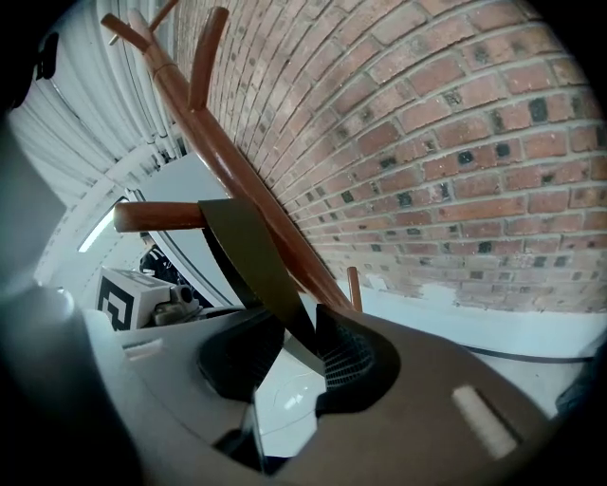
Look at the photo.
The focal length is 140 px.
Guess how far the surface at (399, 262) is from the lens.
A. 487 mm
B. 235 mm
A
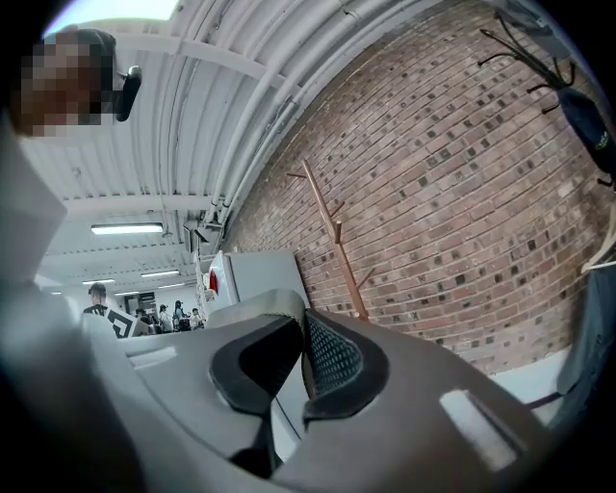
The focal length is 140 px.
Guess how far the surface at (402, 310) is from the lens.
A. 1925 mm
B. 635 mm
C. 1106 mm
B
